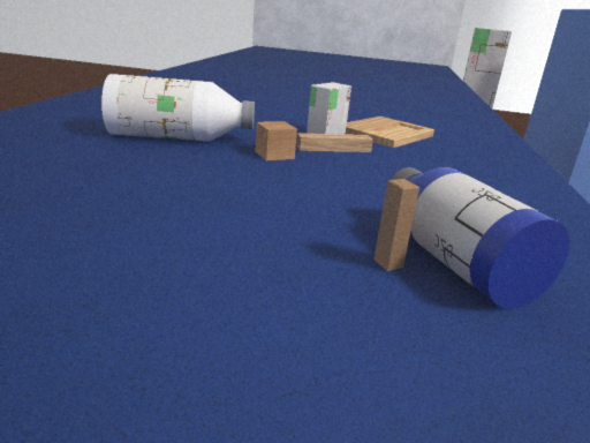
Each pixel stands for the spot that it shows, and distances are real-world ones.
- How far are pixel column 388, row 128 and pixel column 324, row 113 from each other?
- 13 cm
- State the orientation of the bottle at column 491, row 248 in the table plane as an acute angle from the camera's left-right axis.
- 69 degrees
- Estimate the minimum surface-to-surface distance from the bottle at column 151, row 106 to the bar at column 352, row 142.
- 5 cm
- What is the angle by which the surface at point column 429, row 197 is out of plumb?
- 33 degrees
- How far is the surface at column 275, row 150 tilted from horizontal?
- 90 degrees
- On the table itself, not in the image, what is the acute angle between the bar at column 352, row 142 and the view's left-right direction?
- 12 degrees
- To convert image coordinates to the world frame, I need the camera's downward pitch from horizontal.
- 25 degrees
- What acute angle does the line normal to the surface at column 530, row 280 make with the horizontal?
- 0 degrees
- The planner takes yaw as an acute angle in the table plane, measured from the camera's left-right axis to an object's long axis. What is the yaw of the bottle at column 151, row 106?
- 2 degrees
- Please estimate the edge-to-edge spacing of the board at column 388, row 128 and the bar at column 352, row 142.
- 3 cm
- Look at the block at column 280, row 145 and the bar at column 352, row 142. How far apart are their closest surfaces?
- 2 cm
